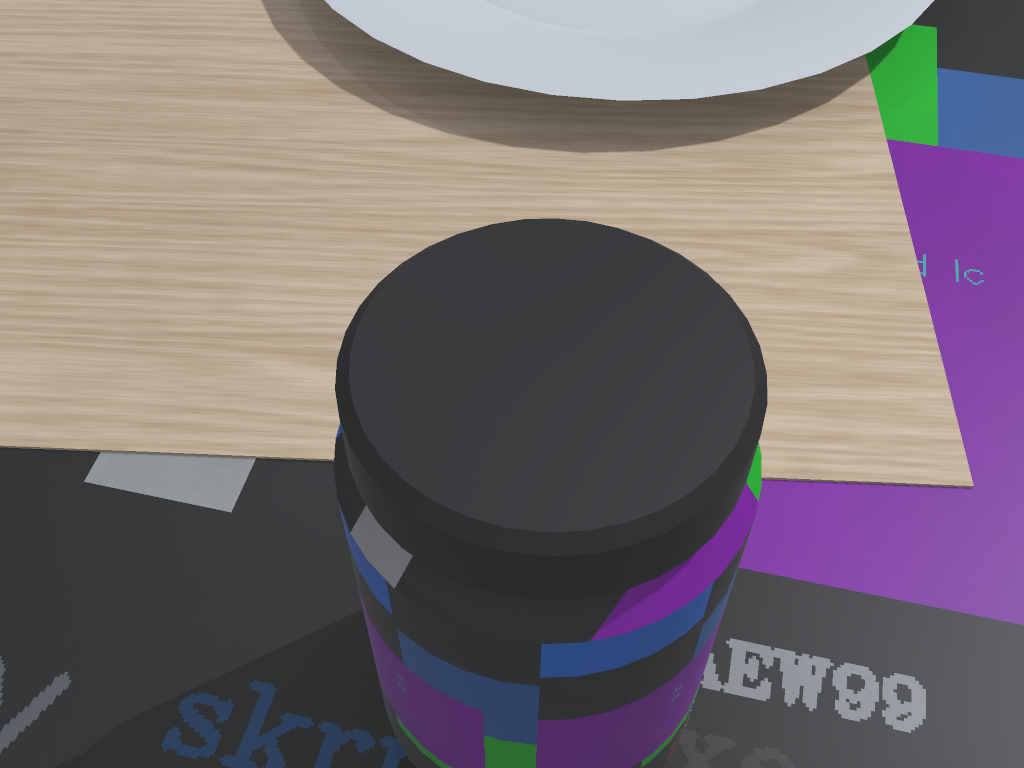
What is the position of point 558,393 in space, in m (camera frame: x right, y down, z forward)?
(0.006, 0.001, 0.139)

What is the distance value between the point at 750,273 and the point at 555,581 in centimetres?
17.8

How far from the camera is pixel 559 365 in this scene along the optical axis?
142 mm

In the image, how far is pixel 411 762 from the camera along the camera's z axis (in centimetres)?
21.1

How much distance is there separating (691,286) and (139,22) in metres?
0.279

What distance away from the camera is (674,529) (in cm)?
12.9

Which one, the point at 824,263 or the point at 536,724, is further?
the point at 824,263

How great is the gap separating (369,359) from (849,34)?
25.0cm

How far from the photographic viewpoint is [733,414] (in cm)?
13.7

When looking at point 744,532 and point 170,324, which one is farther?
point 170,324

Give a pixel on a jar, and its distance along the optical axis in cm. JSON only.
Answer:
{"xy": [546, 491], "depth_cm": 13.0}

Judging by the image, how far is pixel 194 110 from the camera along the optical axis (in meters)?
0.333

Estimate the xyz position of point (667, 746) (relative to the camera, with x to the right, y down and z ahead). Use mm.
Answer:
(27, 64, 194)

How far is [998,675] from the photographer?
0.727ft

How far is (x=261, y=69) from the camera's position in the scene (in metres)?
0.346

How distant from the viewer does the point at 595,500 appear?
12.9 centimetres

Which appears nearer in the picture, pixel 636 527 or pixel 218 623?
pixel 636 527
